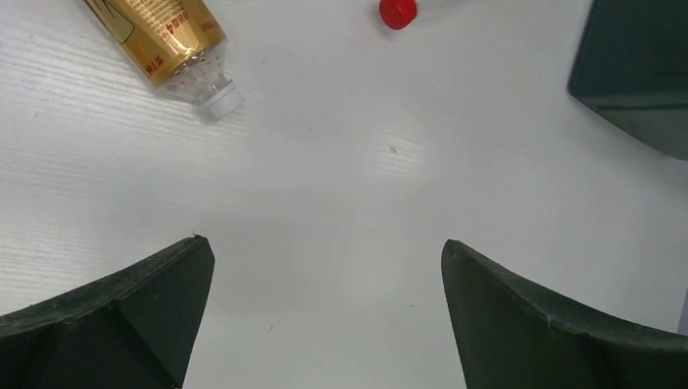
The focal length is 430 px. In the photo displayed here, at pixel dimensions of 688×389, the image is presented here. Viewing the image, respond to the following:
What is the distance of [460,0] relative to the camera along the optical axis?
17.45 inches

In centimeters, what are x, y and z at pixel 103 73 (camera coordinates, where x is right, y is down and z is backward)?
(-18.1, -9.1, -31.7)

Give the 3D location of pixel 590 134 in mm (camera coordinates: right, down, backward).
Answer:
(316, -77, -549)

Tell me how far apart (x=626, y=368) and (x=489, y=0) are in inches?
18.95

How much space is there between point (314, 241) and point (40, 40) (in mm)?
265

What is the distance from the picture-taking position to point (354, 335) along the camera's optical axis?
437 mm

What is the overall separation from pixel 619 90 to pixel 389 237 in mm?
297

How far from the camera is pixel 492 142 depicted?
483mm

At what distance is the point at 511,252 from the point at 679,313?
405mm

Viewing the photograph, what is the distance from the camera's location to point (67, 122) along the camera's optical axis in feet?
1.02

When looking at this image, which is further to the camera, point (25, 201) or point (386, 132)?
point (386, 132)

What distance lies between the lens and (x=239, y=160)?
0.37 m

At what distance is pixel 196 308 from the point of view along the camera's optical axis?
0.444 feet

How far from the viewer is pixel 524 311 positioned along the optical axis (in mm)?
83

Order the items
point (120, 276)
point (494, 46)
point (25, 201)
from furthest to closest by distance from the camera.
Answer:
point (494, 46) → point (25, 201) → point (120, 276)

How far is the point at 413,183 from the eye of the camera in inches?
17.53

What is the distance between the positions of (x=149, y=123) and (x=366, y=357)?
0.31m

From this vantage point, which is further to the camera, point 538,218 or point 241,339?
point 538,218

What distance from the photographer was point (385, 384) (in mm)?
460

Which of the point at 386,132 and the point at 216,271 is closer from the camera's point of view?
the point at 216,271

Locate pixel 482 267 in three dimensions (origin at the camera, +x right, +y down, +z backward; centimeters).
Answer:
(3.6, 1.9, -11.1)

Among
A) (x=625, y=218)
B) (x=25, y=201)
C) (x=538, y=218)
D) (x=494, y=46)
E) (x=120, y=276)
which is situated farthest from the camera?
(x=625, y=218)

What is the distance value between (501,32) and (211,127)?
1.082 ft
